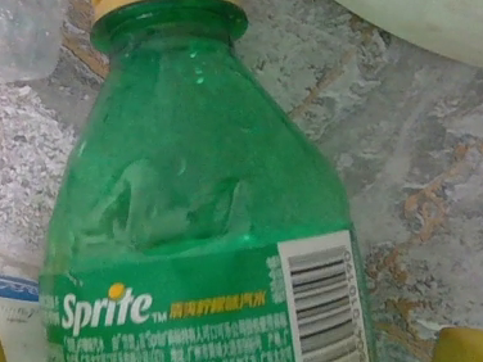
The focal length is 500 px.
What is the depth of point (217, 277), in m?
0.070
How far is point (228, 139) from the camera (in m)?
0.082
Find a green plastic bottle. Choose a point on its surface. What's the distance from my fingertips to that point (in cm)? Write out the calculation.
Where the fingertips would meet: pixel (220, 354), depth ≈ 9.3 cm
Green plastic bottle: pixel (203, 299), depth ≈ 6.9 cm
Forward = object depth − fingertip depth = 6.9 − 9.3 = -2.4 cm
Right of the fingertips ≈ -0.3 cm
Down from the fingertips ≈ -1.7 cm
Distance = √(forward² + right² + down²) = √((-2.4)² + (-0.3)² + (-1.7)²) = 3.0 cm
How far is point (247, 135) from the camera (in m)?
0.083
